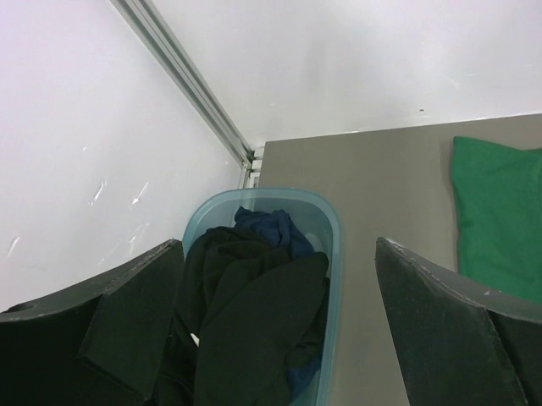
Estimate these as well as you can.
- Is the spot at column 457, row 196 nearer to the camera than the spot at column 214, row 117, or the other way round?
= spot at column 457, row 196
- Could you estimate how far the spot at column 104, row 188 is from the camera in meters? Leave out the unit.
= 0.393
- Quick sanity check: the spot at column 84, row 223 more than 0.3 m out from the camera? True or false?
= True
